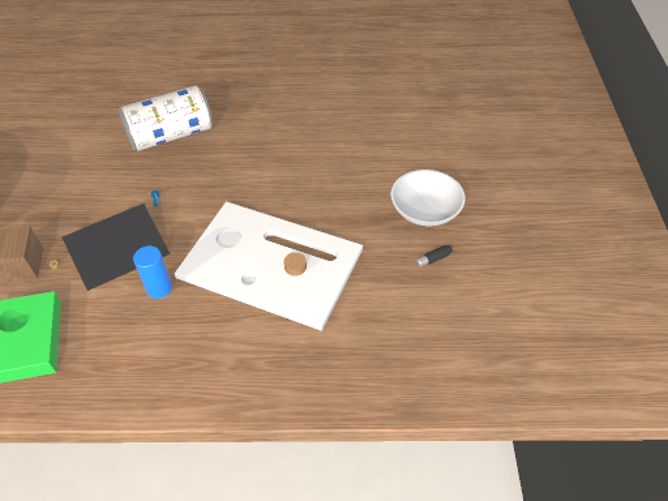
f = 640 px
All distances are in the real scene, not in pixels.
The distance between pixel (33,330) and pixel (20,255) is 10.2 cm.
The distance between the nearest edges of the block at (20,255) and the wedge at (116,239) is 3.4 cm.
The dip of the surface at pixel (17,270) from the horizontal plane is 90°.
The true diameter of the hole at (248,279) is 1.8 cm.
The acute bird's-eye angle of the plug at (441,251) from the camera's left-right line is 29°.
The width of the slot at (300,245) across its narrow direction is 1.8 cm.
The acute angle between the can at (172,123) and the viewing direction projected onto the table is 65°.
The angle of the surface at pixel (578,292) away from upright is 90°.
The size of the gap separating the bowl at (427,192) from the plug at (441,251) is 2.9 cm.
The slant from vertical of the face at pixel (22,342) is 90°.
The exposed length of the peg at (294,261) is 1.2 cm.
